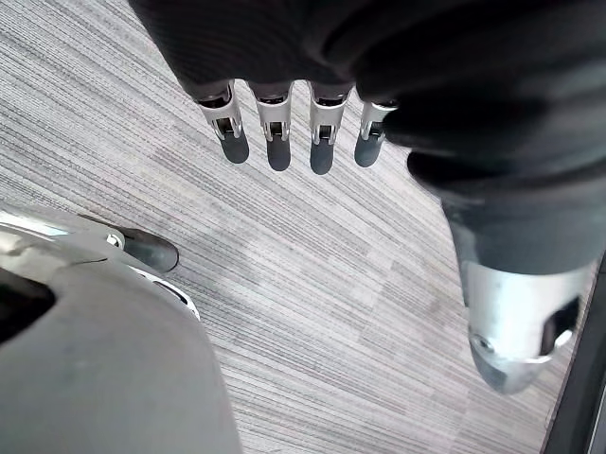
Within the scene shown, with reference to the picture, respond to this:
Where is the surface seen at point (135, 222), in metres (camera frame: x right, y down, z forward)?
(-0.306, -0.023, 0.499)

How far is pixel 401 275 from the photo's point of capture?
2.404 feet

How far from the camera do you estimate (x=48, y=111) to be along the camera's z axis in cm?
45.1

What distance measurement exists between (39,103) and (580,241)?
65.4cm

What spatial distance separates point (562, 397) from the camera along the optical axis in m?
1.05

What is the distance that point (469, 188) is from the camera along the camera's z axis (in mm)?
64

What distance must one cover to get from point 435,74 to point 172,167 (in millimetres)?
546

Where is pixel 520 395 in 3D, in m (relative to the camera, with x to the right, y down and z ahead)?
(0.685, 0.525, 0.945)

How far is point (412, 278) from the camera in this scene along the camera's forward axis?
746mm

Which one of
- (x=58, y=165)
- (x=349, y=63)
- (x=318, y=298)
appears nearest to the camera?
(x=349, y=63)

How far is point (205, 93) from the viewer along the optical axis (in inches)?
4.26

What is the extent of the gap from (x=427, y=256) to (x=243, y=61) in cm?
76.9

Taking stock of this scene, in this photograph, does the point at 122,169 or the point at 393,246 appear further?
the point at 393,246

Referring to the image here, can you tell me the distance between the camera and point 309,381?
25.00 inches

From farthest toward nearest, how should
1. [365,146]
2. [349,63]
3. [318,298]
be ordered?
[318,298] > [365,146] > [349,63]

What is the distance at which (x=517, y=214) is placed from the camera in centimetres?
6.2

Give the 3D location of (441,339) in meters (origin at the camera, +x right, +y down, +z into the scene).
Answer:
(0.357, 0.283, 0.793)

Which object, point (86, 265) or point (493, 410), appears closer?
point (86, 265)

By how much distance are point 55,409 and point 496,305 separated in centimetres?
13.1

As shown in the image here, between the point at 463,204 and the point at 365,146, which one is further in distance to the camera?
the point at 365,146

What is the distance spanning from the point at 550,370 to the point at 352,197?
1000mm

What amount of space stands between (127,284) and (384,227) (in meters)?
0.61

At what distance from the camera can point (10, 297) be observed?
11.6cm
